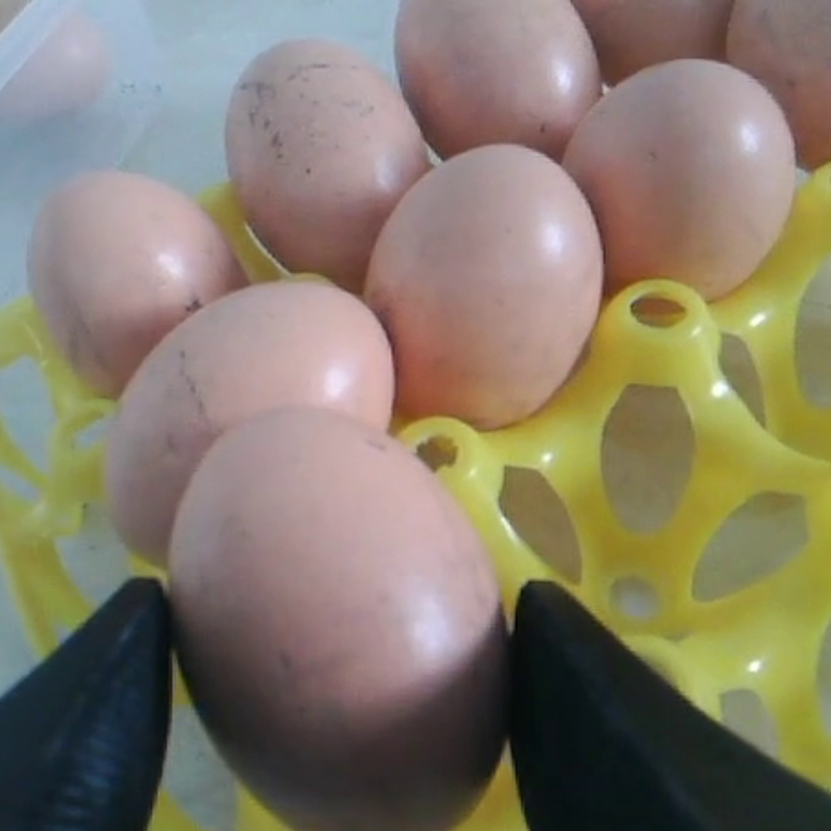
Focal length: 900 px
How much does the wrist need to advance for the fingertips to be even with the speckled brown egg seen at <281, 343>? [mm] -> 33 millimetres
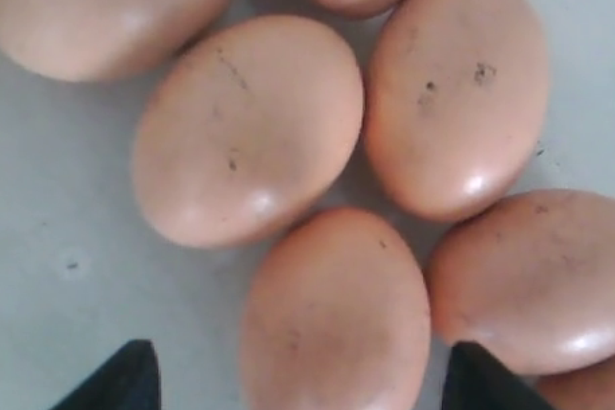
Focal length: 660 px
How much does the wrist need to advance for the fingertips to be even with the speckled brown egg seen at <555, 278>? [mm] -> 21 millimetres
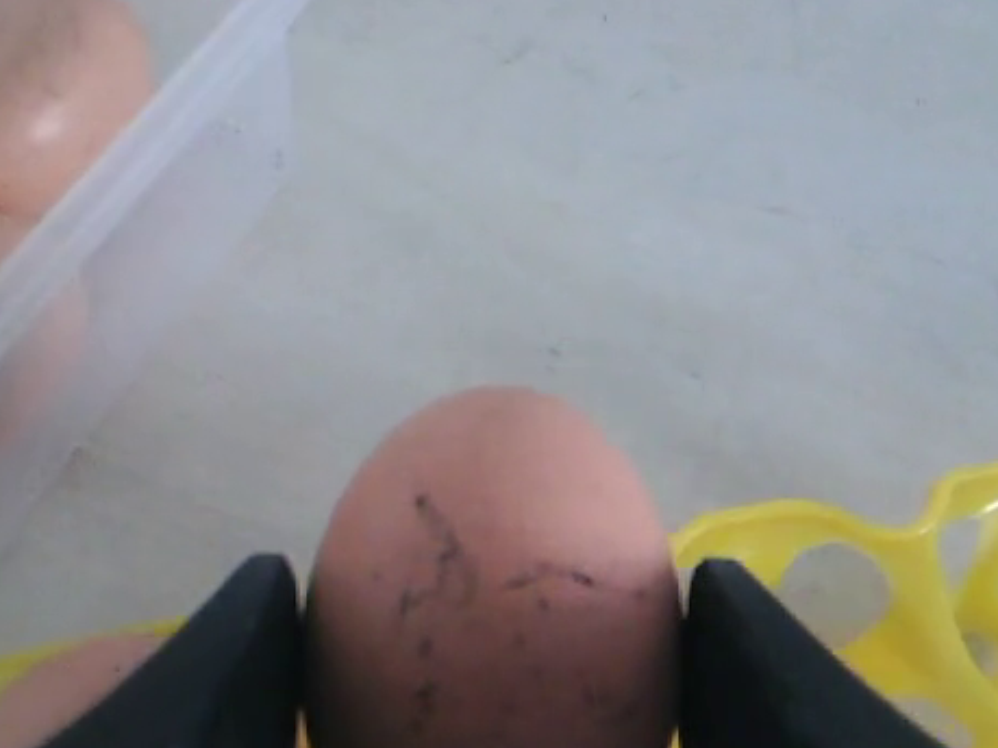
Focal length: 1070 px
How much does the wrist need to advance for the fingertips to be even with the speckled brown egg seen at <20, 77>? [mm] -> 94 millimetres
